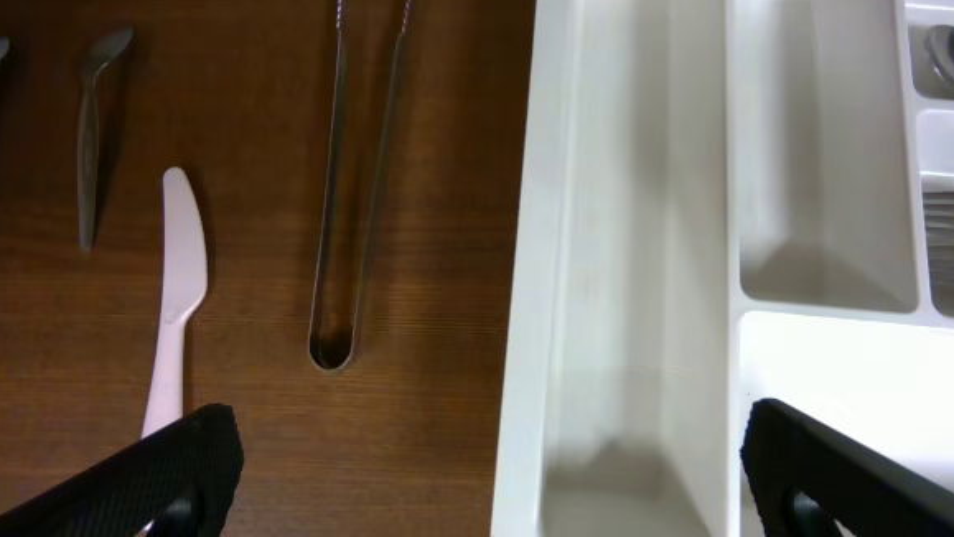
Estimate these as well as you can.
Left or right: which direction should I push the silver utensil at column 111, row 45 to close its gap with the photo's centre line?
right
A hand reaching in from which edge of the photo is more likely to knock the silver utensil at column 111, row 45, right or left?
left
